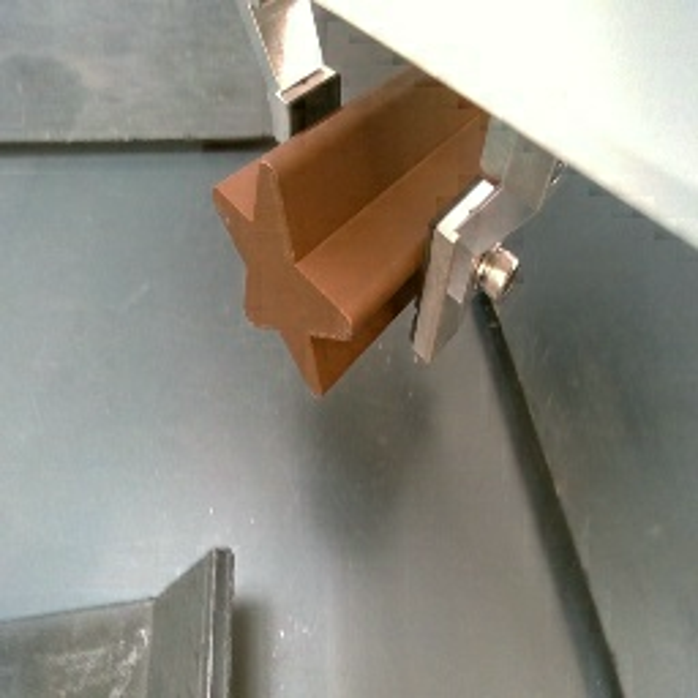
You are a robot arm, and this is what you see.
Estimate the camera's range to the surface at (355, 74).
~26.7 centimetres

Does the surface at (241, 134) or the surface at (137, 263) sit farther from the camera?
the surface at (241, 134)

please estimate depth for the surface at (467, 34)
~6.9 centimetres

Verify: the surface at (647, 464) has smaller depth from the camera than the surface at (192, 159).
yes

Can you tell if the surface at (344, 39) is more than 44 centimetres away from the camera?
no

